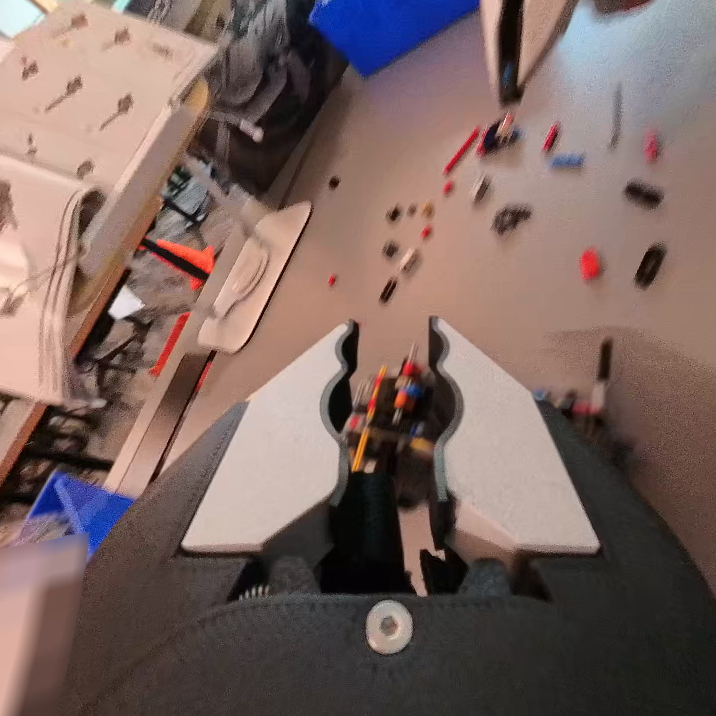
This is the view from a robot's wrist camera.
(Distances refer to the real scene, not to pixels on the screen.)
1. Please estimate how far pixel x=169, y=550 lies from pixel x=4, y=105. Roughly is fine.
24 inches.
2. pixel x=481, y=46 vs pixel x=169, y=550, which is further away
Pixel x=481, y=46.
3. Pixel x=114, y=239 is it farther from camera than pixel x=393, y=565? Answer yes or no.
Yes.
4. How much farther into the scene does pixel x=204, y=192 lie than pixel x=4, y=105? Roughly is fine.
168 inches.
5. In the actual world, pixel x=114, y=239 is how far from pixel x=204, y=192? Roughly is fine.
193 inches.
